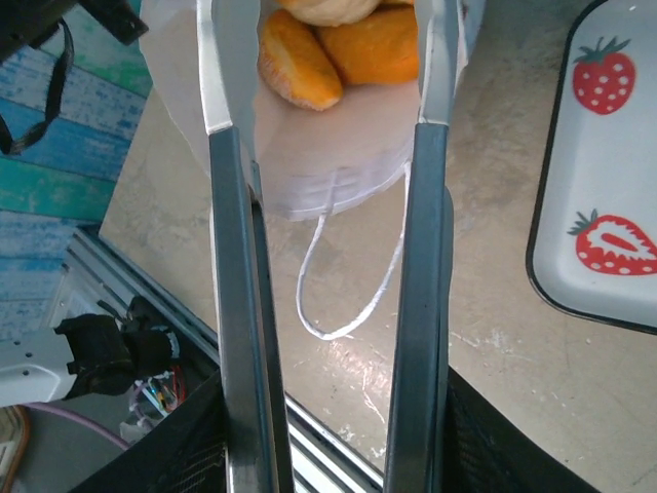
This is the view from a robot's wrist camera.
Tell me the width of the orange loaf near column 295, row 67 in the real world.
A) 94 mm B) 60 mm
B
how long the orange loaf near column 295, row 67 in real life
A) 46 mm B) 99 mm
B
Straight-line distance, the orange loaf near column 295, row 67 to the white strawberry-printed tray near column 591, row 252?
A) 191 mm B) 298 mm
B
Along the viewing direction, how far away is the white strawberry-printed tray?
A) 77 mm B) 656 mm C) 157 mm D) 321 mm
D
What's the distance to the orange loaf near column 295, row 67 from the camera position?
A) 365 mm B) 1585 mm C) 3303 mm D) 760 mm
A
